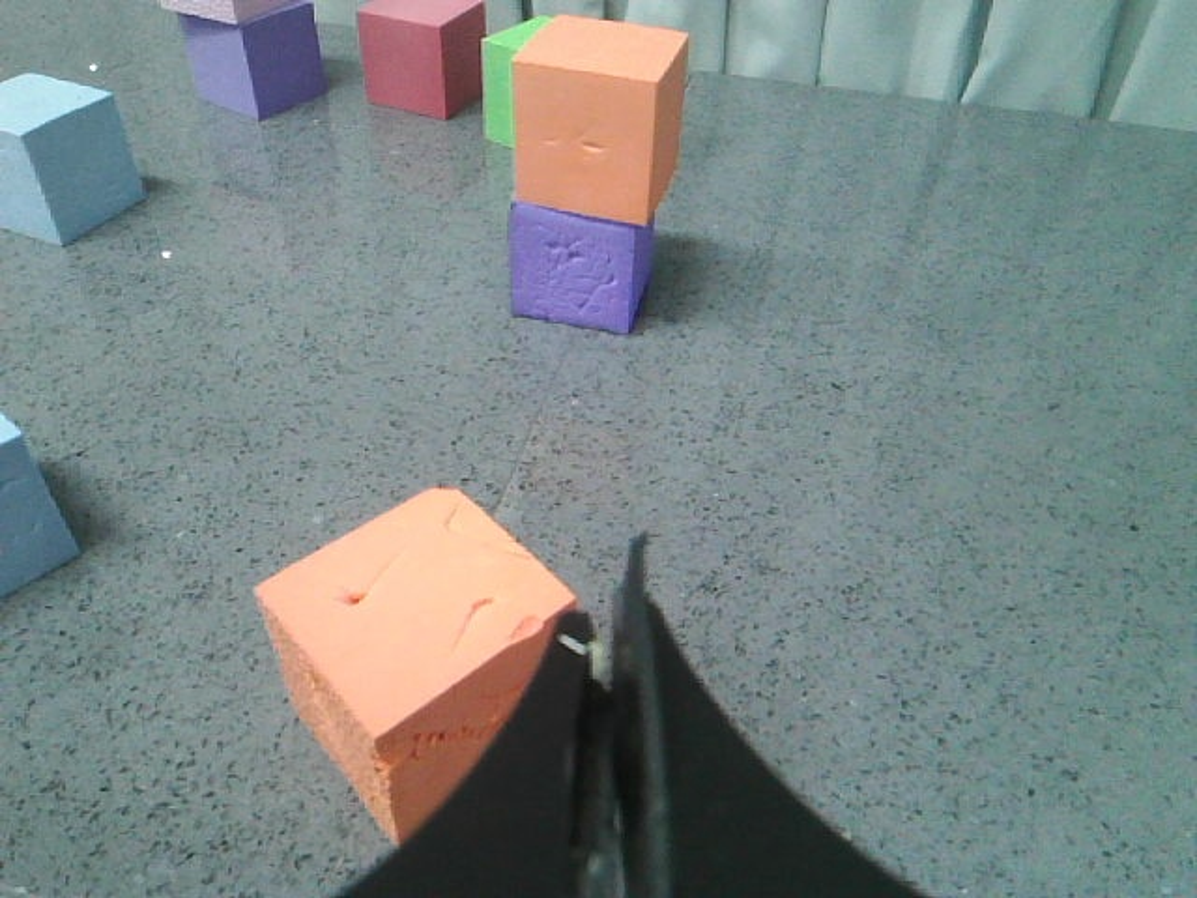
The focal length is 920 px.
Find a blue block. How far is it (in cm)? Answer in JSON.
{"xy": [68, 173], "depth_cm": 47.1}
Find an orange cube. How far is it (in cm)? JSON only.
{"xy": [595, 85], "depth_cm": 36.4}
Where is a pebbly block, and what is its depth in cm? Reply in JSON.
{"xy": [580, 266], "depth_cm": 41.9}
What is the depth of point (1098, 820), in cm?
26.7
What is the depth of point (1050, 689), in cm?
30.0
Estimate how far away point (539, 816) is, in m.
0.072
